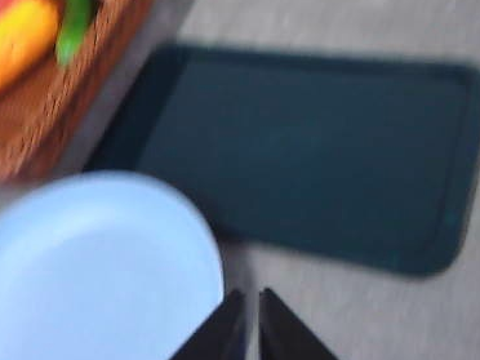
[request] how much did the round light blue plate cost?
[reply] i can't tell the plate's price from a photo.
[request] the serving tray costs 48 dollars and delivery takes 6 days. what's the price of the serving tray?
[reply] 48 dollars
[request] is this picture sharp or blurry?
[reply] it's pretty blurry, with soft edges all over.
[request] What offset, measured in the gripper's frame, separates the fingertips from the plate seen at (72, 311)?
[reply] Estimate: 112 mm left, 148 mm down and 208 mm forward.
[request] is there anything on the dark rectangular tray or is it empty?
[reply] the tray looks empty.
